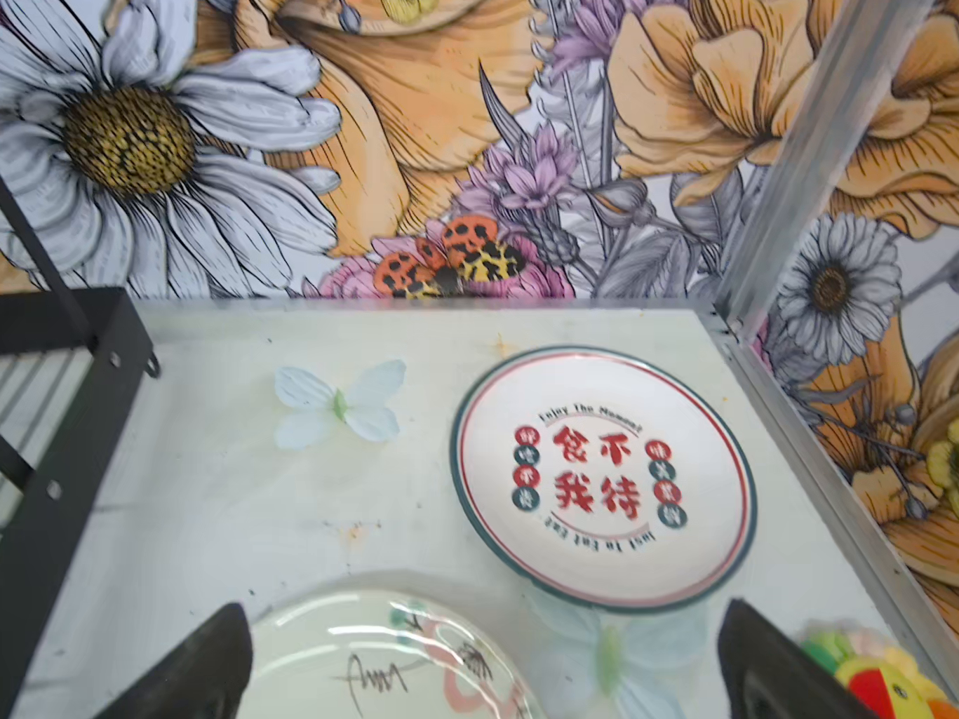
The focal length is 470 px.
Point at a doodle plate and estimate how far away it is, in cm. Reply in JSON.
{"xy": [602, 469], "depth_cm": 32.9}
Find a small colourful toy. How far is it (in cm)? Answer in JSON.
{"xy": [873, 668], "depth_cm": 23.9}
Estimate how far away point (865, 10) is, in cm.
34.4
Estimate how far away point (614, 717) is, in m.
0.234
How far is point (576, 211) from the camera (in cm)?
44.9
